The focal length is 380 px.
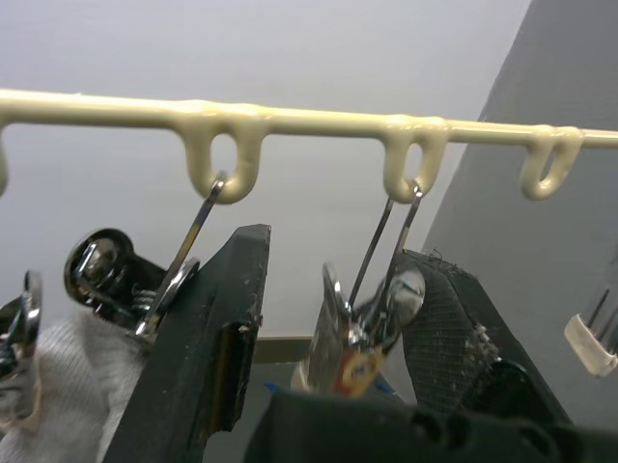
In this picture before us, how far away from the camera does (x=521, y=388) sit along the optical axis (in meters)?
0.064

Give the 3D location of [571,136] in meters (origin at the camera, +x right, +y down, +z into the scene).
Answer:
(0.089, -0.033, 0.126)

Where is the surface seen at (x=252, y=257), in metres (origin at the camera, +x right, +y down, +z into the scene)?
(-0.012, 0.005, 0.082)

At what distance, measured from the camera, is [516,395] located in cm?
6.4

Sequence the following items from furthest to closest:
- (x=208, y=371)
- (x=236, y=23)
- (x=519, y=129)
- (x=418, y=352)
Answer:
(x=236, y=23) > (x=519, y=129) > (x=418, y=352) > (x=208, y=371)

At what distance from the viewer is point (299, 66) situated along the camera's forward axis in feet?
2.080

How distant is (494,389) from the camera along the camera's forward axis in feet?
0.213

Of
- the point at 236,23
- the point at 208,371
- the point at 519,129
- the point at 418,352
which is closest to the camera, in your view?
the point at 208,371

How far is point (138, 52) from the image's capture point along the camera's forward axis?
0.554m

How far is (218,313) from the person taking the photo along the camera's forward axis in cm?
6.7

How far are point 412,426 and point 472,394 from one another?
1.9 centimetres

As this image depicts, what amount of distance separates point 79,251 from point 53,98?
3.6cm

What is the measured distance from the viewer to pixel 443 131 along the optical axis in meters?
0.116

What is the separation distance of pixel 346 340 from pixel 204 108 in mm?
68

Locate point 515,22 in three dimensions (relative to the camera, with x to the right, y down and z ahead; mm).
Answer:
(393, -404, 709)

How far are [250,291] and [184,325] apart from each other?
13 millimetres

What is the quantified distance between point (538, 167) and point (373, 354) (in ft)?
0.306

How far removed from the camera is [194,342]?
0.205ft

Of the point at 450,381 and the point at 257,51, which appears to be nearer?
the point at 450,381

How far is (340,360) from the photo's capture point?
84mm

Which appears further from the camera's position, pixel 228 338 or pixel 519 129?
pixel 519 129

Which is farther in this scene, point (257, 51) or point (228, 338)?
point (257, 51)
